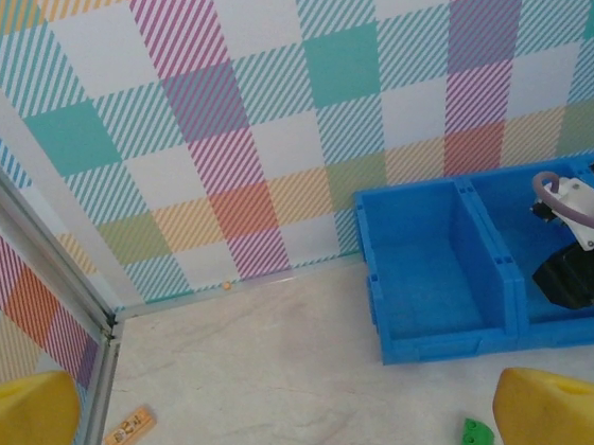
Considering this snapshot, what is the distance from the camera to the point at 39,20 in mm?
431

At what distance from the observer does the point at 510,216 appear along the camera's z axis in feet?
2.107

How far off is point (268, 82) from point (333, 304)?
1.067 ft

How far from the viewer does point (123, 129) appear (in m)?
0.519

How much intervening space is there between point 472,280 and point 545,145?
25.0 cm

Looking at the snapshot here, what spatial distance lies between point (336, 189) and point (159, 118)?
0.269 metres

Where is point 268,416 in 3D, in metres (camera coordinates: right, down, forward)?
(-0.035, 0.242, 0.507)

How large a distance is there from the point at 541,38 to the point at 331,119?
279 mm

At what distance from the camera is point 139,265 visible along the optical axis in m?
0.659

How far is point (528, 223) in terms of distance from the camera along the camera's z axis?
64.8cm

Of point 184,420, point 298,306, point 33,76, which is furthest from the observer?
point 298,306

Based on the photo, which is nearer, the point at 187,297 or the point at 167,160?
the point at 167,160

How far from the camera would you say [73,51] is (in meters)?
0.455

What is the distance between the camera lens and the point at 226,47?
1.576 ft

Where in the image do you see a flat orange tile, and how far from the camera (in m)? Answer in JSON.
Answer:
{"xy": [129, 428], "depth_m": 0.514}

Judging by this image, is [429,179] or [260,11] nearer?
[260,11]

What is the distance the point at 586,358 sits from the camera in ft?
1.613

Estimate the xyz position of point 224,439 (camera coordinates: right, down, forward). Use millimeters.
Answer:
(-89, 265, 496)
